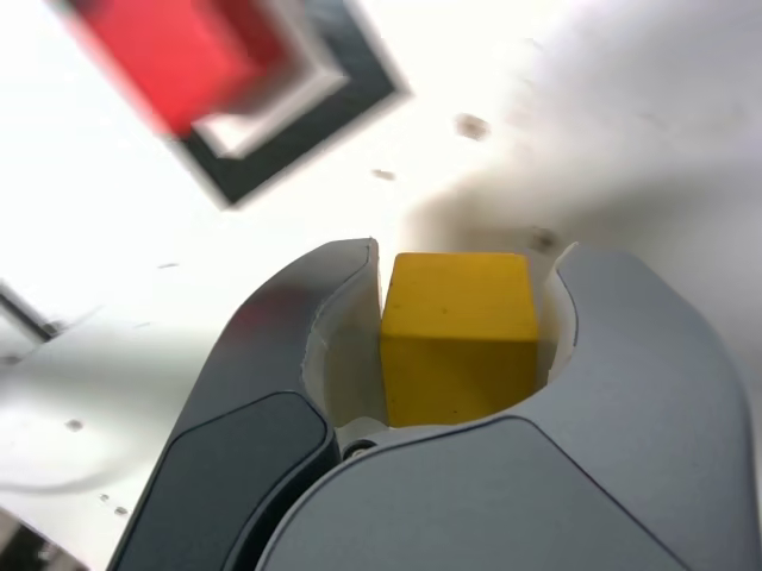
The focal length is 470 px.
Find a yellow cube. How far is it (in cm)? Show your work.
Position in the image: (460, 340)
Opposite edges: (381, 339), (538, 339)
Size in pixels = 538 - 381 = 157 px
Physical size ≈ 3.7 cm
Depth = focal length * physical size / size in pixels = 470 * 3.7 / 157 = 11.1 cm
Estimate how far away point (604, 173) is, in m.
0.169
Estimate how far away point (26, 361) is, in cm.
31.7
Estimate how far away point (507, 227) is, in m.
0.189
